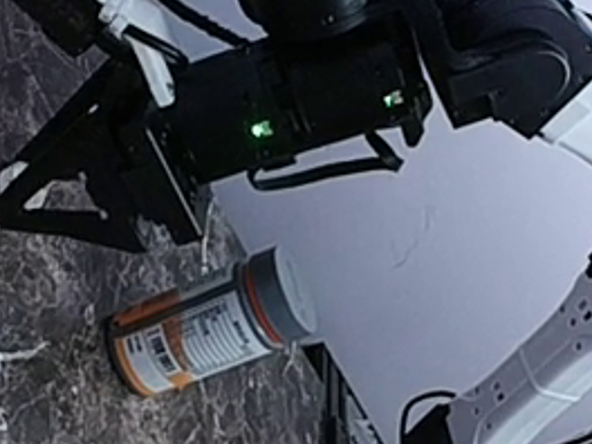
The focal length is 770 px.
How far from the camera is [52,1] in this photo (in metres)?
0.307

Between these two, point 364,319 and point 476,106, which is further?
point 364,319

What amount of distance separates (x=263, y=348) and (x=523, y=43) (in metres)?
0.206

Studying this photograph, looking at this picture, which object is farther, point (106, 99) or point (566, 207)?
point (566, 207)

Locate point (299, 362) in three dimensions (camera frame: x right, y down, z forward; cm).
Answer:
(0.3, 13.8, 75.0)

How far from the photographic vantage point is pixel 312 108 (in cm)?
33.0

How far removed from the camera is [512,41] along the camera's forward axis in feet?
1.000

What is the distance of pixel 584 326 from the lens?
517 millimetres

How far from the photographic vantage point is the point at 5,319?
33.7cm

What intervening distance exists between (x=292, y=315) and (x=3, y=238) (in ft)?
0.497

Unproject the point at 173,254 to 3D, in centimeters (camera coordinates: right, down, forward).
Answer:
(-9.0, 2.4, 56.5)

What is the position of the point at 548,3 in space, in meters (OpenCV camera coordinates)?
(0.109, -0.097, 0.316)

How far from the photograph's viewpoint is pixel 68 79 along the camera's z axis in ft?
1.650

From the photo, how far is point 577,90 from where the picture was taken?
326 mm

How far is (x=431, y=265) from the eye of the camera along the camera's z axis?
82.0 cm

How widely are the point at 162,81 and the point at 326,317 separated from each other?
56.0 centimetres

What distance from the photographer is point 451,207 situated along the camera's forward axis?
79.1cm

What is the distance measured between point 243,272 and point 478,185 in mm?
438

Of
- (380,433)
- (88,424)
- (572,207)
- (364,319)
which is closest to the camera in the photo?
(88,424)

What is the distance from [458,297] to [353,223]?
0.491 ft

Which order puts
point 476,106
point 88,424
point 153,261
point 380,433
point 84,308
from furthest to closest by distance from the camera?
point 380,433 → point 153,261 → point 84,308 → point 88,424 → point 476,106

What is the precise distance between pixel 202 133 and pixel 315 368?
51.9 centimetres

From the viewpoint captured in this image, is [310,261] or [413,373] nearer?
[310,261]
